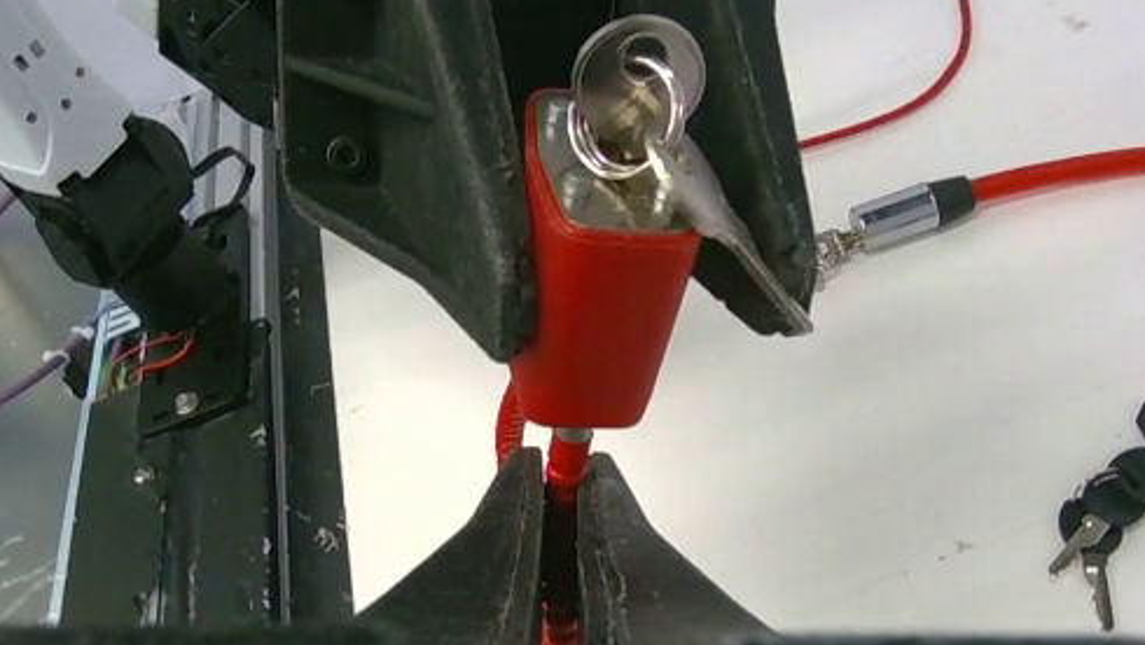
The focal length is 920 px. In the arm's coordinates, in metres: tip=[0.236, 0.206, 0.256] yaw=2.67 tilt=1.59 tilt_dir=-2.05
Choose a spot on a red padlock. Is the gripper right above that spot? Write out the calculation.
Red padlock: at (615, 255)
Where the gripper would land: (564, 472)
Error right in the picture ≈ 0.021 m
Error up in the picture ≈ -0.013 m (as if seen from straight overhead; perspective puts the point's pixel above the landing spot)
Picture right, in the arm's axes = (cos(yaw), sin(yaw)) = (cos(2.67), sin(2.67)) = (-0.891, 0.454)
Picture up, in the arm's axes = (-sin(yaw), cos(yaw)) = (-0.454, -0.891)
Move = error right · picture right + error up · picture up = 0.021 · (-0.891, 0.454) + (-0.013) · (-0.454, -0.891) = (-0.013, 0.021) m
New position = tip + move = (0.236, 0.206) + (-0.013, 0.021) = (0.223, 0.227) m
Length of the move = √((-0.013)² + 0.021²) = 0.025 m
Lined up (within 0.02 m)? 0.025 ≥ 0.02, so no
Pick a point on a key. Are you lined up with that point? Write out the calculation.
Key: at (683, 167)
Where the gripper would land: (564, 472)
Error right in the picture ≈ 0.030 m
Error up in the picture ≈ -0.004 m
Picture right, in the arm's axes = (cos(yaw), sin(yaw)) = (cos(2.67), sin(2.67)) = (-0.891, 0.454)
Picture up, in the arm's axes = (-sin(yaw), cos(yaw)) = (-0.454, -0.891)
Move = error right · picture right + error up · picture up = 0.030 · (-0.891, 0.454) + (-0.004) · (-0.454, -0.891) = (-0.025, 0.017) m
New position = tip + move = (0.236, 0.206) + (-0.025, 0.017) = (0.211, 0.223) m
Length of the move = √((-0.025)² + 0.017²) = 0.030 m
Lined up (within 0.02 m)? 0.030 ≥ 0.02, so no
